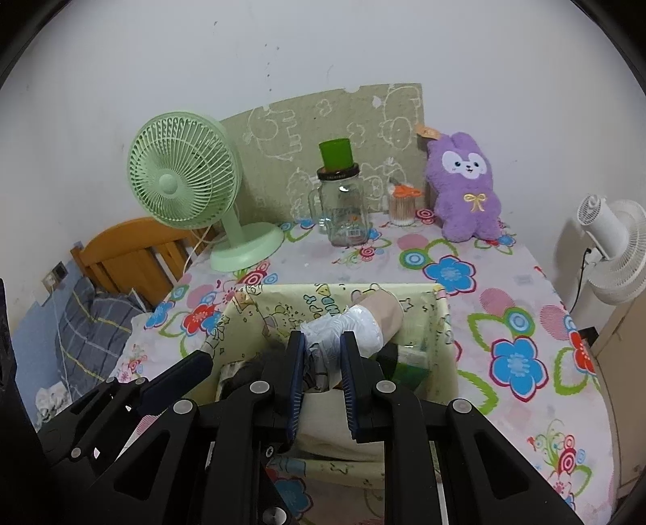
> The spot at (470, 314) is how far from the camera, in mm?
271
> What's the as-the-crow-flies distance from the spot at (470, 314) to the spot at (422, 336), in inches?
4.4
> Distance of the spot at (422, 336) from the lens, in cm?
21.2
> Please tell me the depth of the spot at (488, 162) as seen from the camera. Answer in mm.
361
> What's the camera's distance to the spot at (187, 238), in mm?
621
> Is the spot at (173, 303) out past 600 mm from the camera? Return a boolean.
False
